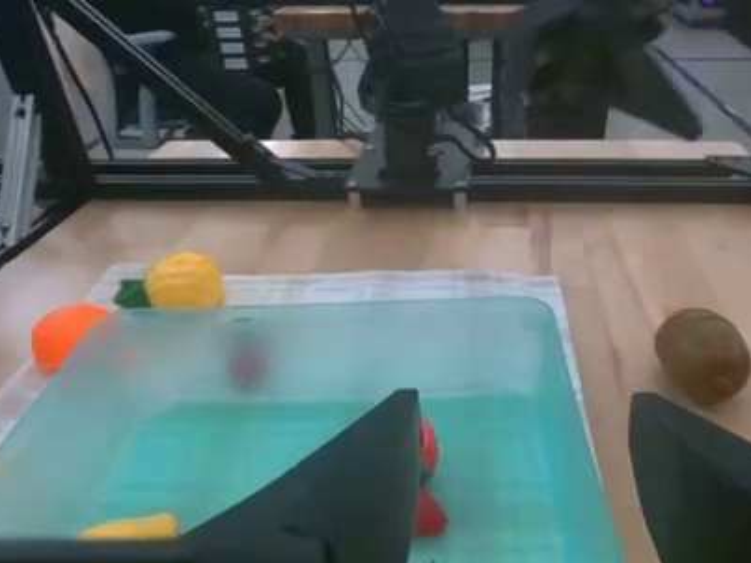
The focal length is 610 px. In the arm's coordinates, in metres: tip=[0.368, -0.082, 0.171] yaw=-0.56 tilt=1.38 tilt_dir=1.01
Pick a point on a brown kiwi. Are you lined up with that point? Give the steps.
Brown kiwi: at (701, 351)
Where the gripper would land if lowered vertically: below the picture
Gap right in the picture ≈ 0.134 m
Gap up in the picture ≈ 0.217 m
Picture right, in the arm's axes = (cos(yaw), sin(yaw)) = (cos(-0.56), sin(-0.56)) = (0.847, -0.531)
Picture up, in the arm's axes = (-sin(yaw), cos(yaw)) = (0.531, 0.847)
Move = gap right × picture right + gap up × picture up = 0.134 × (0.847, -0.531) + 0.217 × (0.531, 0.847) = (0.229, 0.113) m
New position = tip + move = (0.368, -0.082) + (0.229, 0.113) = (0.597, 0.031) m
Distance to move = √(0.229² + 0.113²) = 0.255 m
Lined up (within 0.02 m)? 0.255 ≥ 0.02, so no
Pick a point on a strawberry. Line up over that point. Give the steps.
Strawberry: at (436, 521)
Where the gripper would land if lowered vertically: below the picture
Gap right in the picture ≈ -0.020 m
Gap up in the picture ≈ 0.115 m
Picture right, in the arm's axes = (cos(yaw), sin(yaw)) = (cos(-0.56), sin(-0.56)) = (0.847, -0.531)
Picture up, in the arm's axes = (-sin(yaw), cos(yaw)) = (0.531, 0.847)
Move = gap right × picture right + gap up × picture up = -0.020 × (0.847, -0.531) + 0.115 × (0.531, 0.847) = (0.044, 0.108) m
New position = tip + move = (0.368, -0.082) + (0.044, 0.108) = (0.412, 0.026) m
Distance to move = √(0.044² + 0.108²) = 0.117 m
Lined up before moving (within 0.02 m)? 0.117 ≥ 0.02, so no
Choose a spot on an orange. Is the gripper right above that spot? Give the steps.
Orange: at (60, 329)
Where the gripper would land if lowered vertically: below the picture
Gap right in the picture ≈ -0.264 m
Gap up in the picture ≈ 0.243 m
Picture right, in the arm's axes = (cos(yaw), sin(yaw)) = (cos(-0.56), sin(-0.56)) = (0.847, -0.531)
Picture up, in the arm's axes = (-sin(yaw), cos(yaw)) = (0.531, 0.847)
Move = gap right × picture right + gap up × picture up = -0.264 × (0.847, -0.531) + 0.243 × (0.531, 0.847) = (-0.095, 0.346) m
New position = tip + move = (0.368, -0.082) + (-0.095, 0.346) = (0.273, 0.264) m
Distance to move = √((-0.095)² + 0.346²) = 0.359 m
Lined up (within 0.02 m)? 0.359 ≥ 0.02, so no
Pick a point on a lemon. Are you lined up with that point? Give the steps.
Lemon: at (185, 280)
Where the gripper would land if lowered vertically: below the picture
Gap right in the picture ≈ -0.206 m
Gap up in the picture ≈ 0.300 m
Picture right, in the arm's axes = (cos(yaw), sin(yaw)) = (cos(-0.56), sin(-0.56)) = (0.847, -0.531)
Picture up, in the arm's axes = (-sin(yaw), cos(yaw)) = (0.531, 0.847)
Move = gap right × picture right + gap up × picture up = -0.206 × (0.847, -0.531) + 0.300 × (0.531, 0.847) = (-0.015, 0.363) m
New position = tip + move = (0.368, -0.082) + (-0.015, 0.363) = (0.353, 0.281) m
Distance to move = √((-0.015)² + 0.363²) = 0.363 m
Lined up (within 0.02 m)? 0.363 ≥ 0.02, so no
